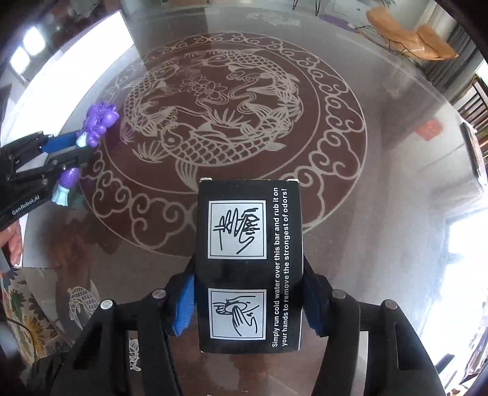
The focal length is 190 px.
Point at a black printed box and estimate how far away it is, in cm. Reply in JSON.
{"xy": [249, 262], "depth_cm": 10.4}
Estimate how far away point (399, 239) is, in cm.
14.8
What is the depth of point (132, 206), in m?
0.16
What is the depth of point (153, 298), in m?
0.07
